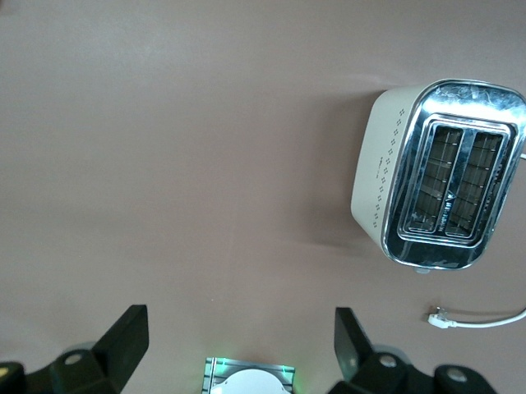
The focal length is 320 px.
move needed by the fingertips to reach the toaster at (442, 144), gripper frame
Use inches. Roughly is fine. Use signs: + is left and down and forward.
-10, -4, +11
